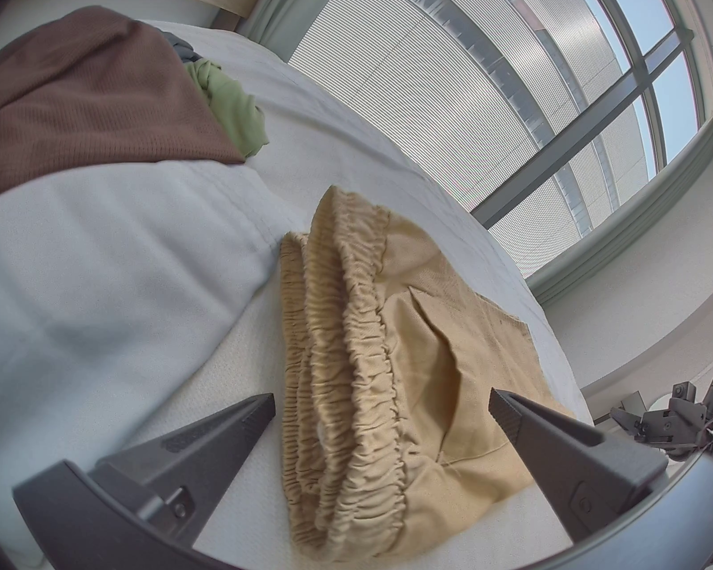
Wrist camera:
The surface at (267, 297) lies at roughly 5.0 inches from the camera.
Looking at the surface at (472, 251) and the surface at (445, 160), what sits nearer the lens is the surface at (472, 251).
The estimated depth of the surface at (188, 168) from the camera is 3.8 inches.
